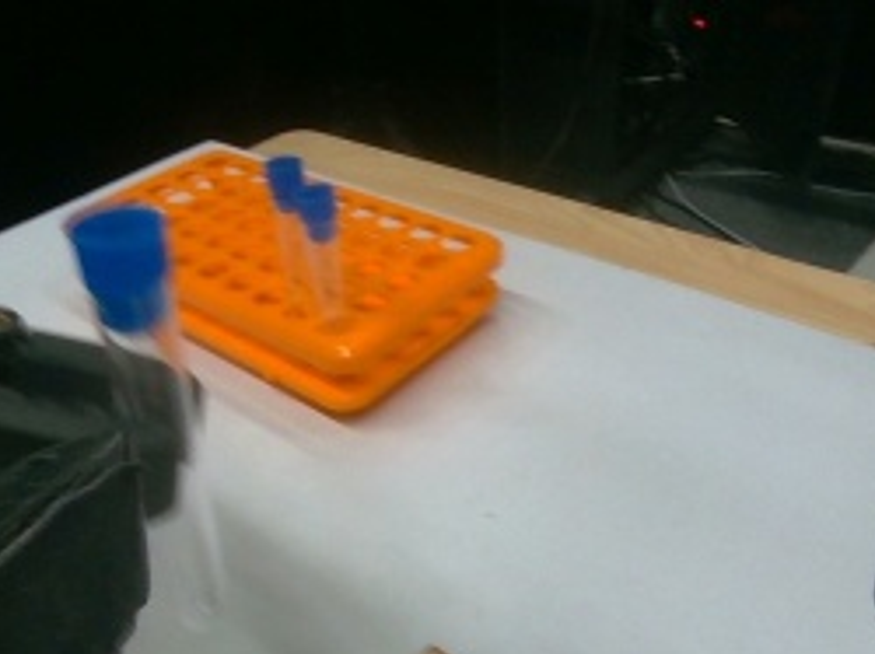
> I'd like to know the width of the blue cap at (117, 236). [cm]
1.3 centimeters
